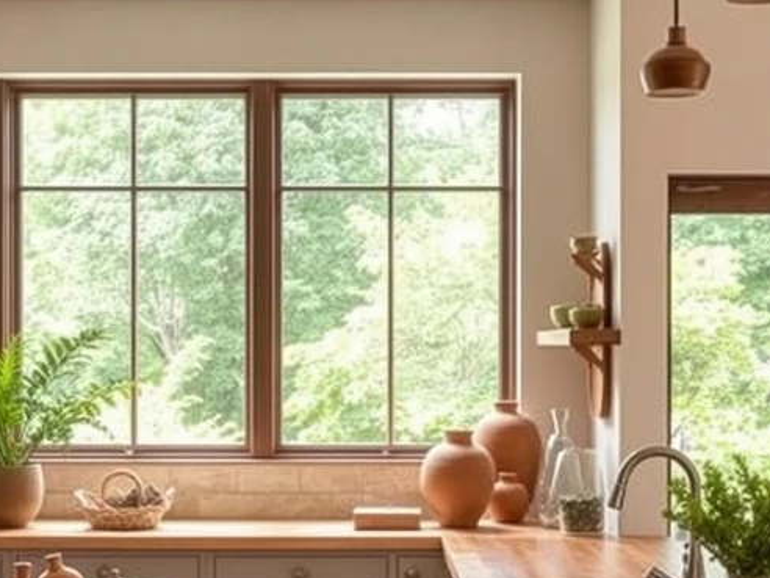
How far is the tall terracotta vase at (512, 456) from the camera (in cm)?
593.4
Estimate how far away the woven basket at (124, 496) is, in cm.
575.0
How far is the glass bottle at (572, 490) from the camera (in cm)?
566.0
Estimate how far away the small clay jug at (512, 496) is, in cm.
589.8
